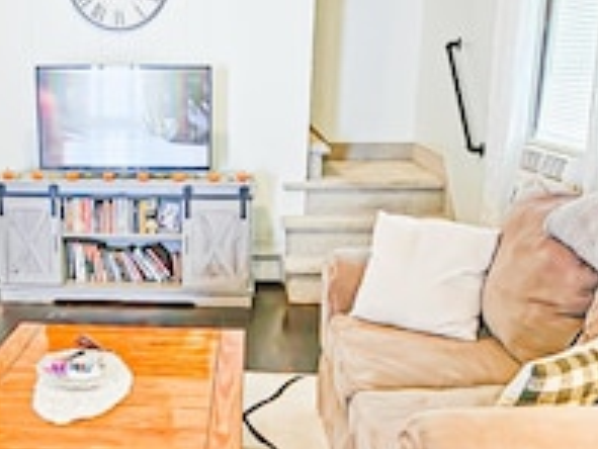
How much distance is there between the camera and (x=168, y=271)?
4.25 metres

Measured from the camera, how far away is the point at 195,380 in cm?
218

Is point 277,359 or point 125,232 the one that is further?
point 125,232

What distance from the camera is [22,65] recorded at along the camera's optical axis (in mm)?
4369

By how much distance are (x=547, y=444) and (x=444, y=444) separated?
0.57 feet

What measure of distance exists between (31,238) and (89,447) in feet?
8.42

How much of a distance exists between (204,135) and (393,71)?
5.01 feet

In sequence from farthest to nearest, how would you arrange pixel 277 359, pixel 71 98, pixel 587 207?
pixel 71 98, pixel 277 359, pixel 587 207

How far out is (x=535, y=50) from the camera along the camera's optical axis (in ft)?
12.2

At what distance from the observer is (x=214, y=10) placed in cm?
442

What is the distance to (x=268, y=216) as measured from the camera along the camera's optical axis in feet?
15.3

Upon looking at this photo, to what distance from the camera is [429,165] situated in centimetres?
498

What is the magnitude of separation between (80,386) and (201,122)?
243 cm

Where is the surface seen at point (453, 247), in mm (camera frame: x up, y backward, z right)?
(-80, -2645, 472)

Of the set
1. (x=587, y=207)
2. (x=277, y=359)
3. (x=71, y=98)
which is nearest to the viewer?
(x=587, y=207)

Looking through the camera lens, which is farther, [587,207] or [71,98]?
[71,98]

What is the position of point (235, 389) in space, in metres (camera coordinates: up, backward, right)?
(-0.45, -2.13, -0.18)

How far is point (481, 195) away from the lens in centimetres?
411

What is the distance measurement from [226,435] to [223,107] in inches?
114

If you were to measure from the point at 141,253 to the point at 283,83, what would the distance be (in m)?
1.24

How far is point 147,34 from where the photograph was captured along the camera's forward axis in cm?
441

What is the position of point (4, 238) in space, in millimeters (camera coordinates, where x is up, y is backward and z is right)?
(-75, -4111, -1594)

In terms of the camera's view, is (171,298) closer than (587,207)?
No
